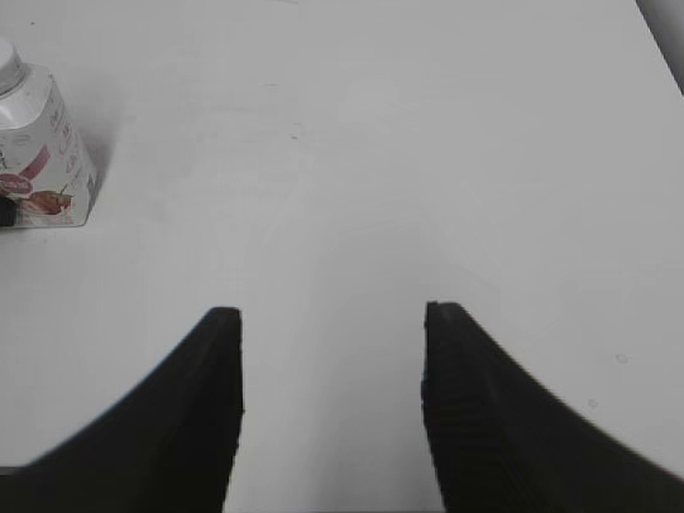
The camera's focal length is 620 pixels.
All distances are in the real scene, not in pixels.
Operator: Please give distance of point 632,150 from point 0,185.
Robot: 436 mm
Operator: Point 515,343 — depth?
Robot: 379 mm
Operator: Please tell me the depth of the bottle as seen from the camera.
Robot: 349 mm
